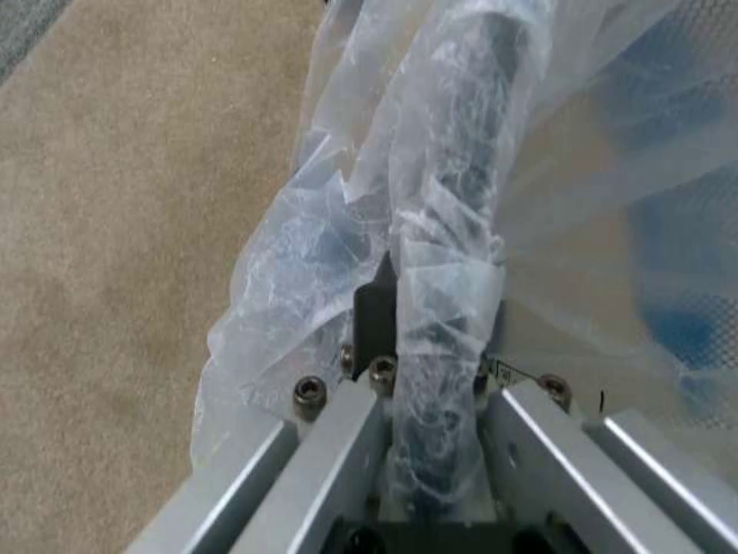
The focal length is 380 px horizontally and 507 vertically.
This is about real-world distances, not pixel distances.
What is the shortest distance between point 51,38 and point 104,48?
6.6cm

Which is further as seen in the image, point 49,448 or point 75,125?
point 75,125

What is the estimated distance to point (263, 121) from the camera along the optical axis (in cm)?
49.2

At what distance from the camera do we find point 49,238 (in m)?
0.424

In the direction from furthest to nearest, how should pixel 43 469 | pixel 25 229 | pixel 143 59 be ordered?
1. pixel 143 59
2. pixel 25 229
3. pixel 43 469

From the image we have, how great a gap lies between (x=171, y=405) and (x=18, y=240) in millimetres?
235

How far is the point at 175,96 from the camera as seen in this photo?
487mm

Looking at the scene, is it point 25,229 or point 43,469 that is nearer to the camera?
point 43,469

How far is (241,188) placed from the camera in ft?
1.532

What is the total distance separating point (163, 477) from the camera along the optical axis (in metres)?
0.384

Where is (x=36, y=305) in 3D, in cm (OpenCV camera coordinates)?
(-36.9, 2.3, 40.7)

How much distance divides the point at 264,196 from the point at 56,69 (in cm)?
30.3

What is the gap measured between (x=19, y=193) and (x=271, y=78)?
31.8 centimetres

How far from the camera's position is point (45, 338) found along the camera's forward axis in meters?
0.400

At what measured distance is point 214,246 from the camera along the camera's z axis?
1.462 ft

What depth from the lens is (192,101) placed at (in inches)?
19.20

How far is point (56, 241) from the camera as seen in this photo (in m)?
0.424

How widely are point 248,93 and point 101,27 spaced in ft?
0.728

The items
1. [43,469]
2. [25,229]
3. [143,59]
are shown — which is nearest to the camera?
[43,469]

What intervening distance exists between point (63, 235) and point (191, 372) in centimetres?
19.7

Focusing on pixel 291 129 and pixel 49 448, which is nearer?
pixel 49 448

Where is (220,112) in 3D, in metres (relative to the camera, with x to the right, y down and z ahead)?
(-0.196, -0.163, 0.488)

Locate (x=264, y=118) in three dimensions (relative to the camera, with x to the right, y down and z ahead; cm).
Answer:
(-13.8, -15.9, 49.3)
